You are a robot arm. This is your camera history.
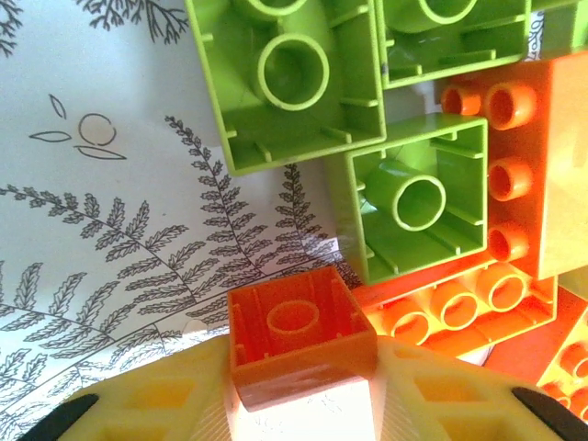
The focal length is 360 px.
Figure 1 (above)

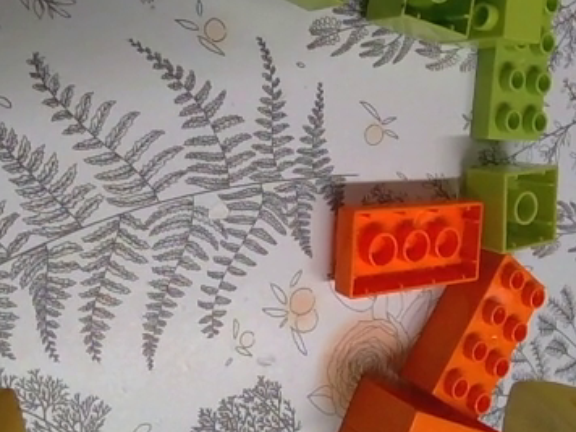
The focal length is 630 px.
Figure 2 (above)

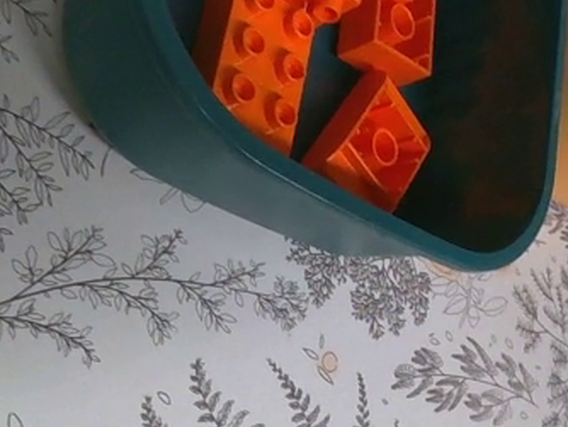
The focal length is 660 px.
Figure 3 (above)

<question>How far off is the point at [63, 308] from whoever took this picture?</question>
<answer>7.0 inches.</answer>
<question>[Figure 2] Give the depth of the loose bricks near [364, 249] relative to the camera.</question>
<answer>8.9 inches.</answer>
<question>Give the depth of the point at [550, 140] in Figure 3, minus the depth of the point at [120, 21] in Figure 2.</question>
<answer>1.9 inches.</answer>
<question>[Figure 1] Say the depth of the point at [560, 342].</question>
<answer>4.4 inches.</answer>
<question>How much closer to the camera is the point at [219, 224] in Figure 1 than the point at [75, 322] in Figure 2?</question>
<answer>3.7 inches.</answer>
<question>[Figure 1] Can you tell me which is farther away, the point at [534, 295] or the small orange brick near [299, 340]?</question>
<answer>The point at [534, 295].</answer>
